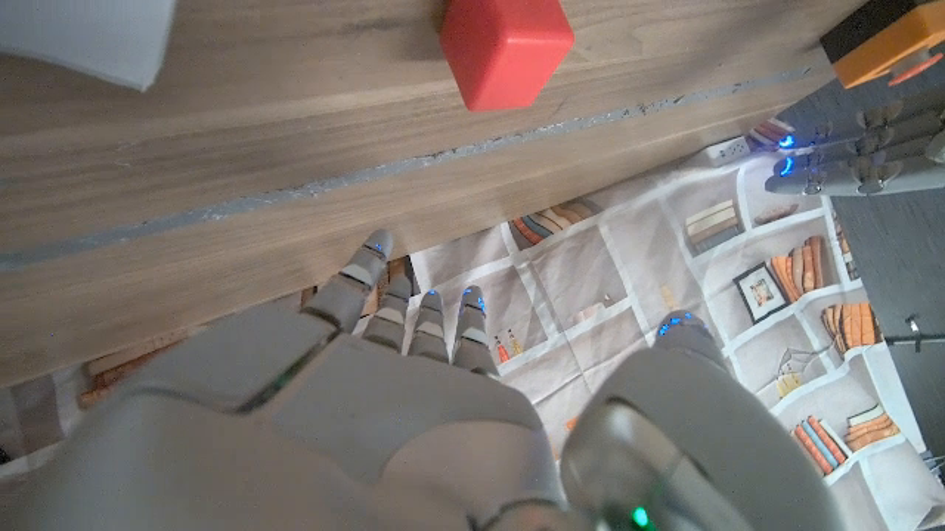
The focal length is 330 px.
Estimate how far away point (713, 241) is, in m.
0.665
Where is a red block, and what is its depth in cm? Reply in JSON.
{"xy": [507, 37], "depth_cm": 12.8}
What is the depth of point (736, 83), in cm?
40.9
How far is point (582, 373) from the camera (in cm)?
54.7
